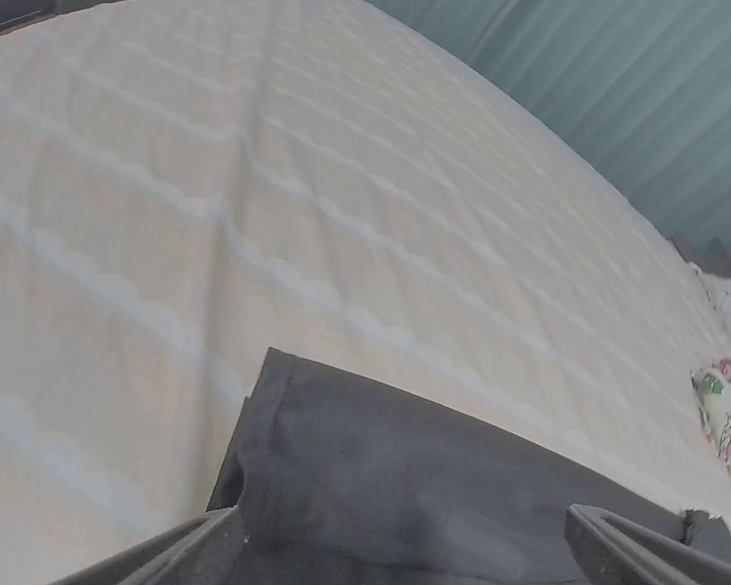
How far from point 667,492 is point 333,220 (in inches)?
16.85

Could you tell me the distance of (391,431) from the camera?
171 mm

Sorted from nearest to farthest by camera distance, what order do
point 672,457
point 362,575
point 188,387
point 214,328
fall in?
point 362,575
point 188,387
point 214,328
point 672,457

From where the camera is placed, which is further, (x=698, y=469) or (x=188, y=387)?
(x=698, y=469)

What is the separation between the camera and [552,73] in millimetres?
1167

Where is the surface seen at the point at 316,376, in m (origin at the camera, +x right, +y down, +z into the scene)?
(-0.025, 0.042, 0.174)

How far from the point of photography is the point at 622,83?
3.529 ft

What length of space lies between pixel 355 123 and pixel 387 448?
0.340 m

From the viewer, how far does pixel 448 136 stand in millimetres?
485

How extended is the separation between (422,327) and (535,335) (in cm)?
12.8

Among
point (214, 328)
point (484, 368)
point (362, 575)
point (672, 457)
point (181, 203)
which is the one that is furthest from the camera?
point (672, 457)

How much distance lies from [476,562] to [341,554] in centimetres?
7.3

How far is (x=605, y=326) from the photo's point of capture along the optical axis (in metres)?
0.376

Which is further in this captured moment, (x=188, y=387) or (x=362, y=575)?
(x=188, y=387)

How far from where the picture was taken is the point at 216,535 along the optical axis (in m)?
0.073

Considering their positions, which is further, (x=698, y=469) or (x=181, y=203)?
(x=698, y=469)

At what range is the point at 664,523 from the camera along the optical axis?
0.705 ft

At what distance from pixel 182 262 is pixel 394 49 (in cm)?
74.0

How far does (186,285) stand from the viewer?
0.176 meters

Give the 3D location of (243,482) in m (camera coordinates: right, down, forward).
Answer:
(-0.052, 0.076, 0.128)

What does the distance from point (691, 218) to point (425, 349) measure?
73.77 inches

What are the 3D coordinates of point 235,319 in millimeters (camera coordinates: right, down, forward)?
(-68, 13, 179)

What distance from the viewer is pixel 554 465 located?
0.202 m
